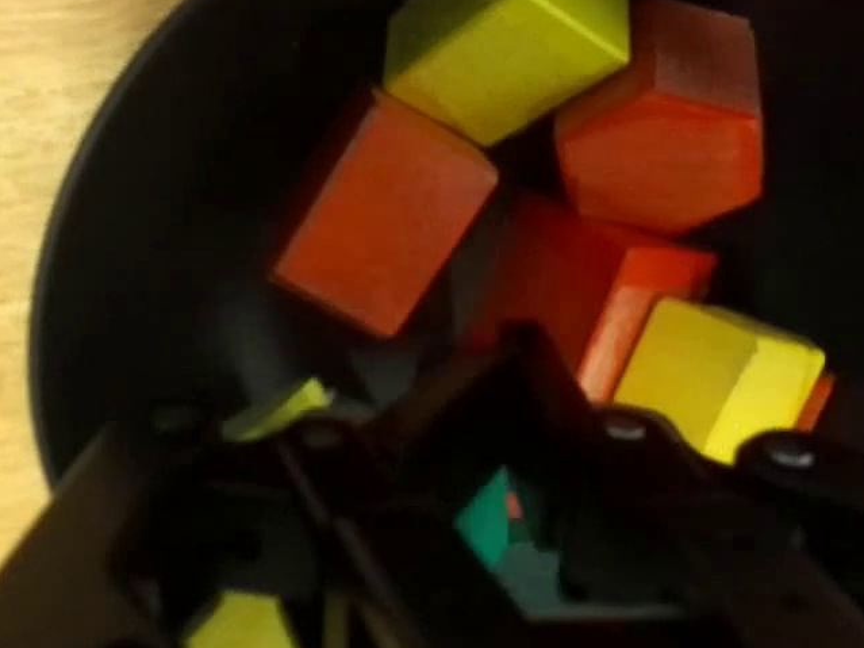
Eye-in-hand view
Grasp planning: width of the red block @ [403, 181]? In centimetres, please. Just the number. 3.0
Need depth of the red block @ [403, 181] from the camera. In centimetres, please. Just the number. 18.7
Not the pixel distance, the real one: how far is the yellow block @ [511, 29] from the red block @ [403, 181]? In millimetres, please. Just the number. 35
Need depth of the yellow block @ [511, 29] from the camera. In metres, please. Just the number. 0.168
